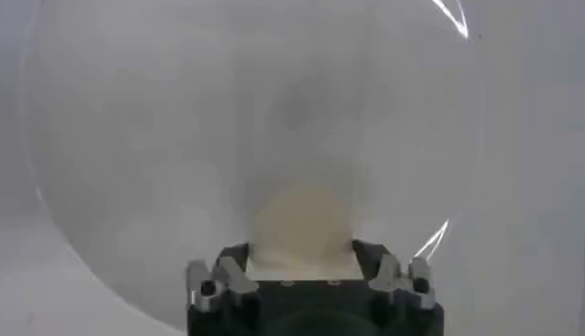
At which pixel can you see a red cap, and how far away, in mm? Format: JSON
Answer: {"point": null, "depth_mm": null}
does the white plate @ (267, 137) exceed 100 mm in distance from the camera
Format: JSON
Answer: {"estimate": true}
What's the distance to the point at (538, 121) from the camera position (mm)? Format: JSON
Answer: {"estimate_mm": 296}
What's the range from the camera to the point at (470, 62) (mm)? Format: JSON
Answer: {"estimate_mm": 253}
